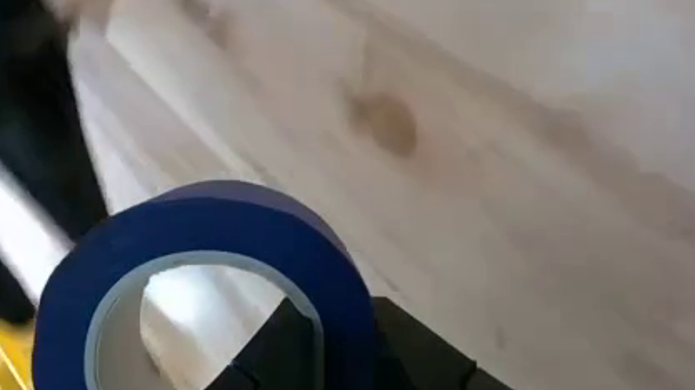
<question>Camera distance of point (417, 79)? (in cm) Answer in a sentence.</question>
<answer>In this image, the depth of point (417, 79) is roughly 18.7 cm.</answer>
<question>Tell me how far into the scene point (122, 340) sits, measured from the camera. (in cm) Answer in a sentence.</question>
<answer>The camera sees point (122, 340) at a depth of 9.9 cm.</answer>
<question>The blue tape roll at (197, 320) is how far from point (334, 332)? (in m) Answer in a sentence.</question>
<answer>The straight-line distance between point (334, 332) and the blue tape roll at (197, 320) is 0.198 m.</answer>
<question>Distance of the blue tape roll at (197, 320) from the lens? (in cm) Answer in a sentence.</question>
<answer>From the lens, the blue tape roll at (197, 320) is about 26.8 cm away.</answer>
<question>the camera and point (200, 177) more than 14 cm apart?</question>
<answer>yes</answer>
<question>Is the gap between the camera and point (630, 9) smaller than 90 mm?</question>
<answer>no</answer>
